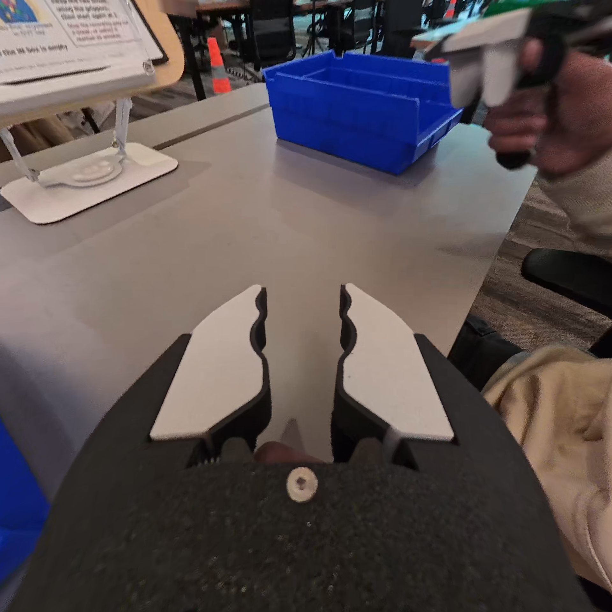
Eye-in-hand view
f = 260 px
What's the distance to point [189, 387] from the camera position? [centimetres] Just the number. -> 7.3
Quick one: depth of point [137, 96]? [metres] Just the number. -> 3.086
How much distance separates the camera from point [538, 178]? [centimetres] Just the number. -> 29.6
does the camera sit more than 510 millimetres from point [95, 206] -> nope
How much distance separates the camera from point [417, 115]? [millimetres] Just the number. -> 336
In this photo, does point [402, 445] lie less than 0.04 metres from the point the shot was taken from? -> nope
